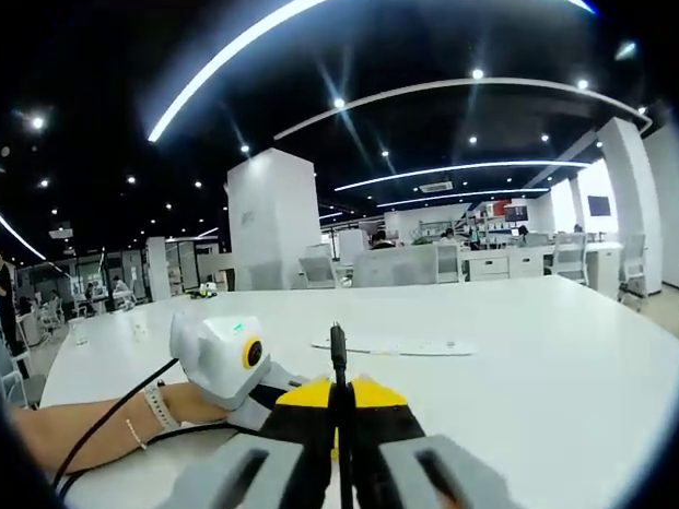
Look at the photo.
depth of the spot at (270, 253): 9.5 ft
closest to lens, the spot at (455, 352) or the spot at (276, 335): the spot at (455, 352)
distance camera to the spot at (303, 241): 10.7 ft
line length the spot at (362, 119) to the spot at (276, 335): 10.4 ft
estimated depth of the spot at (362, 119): 9.3 ft
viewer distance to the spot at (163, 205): 13.1 ft
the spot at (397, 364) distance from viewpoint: 1.0 ft
